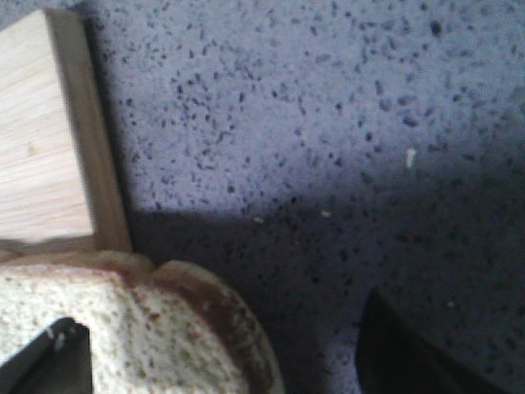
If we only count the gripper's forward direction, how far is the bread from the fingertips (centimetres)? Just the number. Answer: 0.9
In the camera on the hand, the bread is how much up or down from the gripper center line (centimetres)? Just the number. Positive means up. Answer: -1.8
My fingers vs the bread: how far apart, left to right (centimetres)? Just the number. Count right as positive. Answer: -0.9
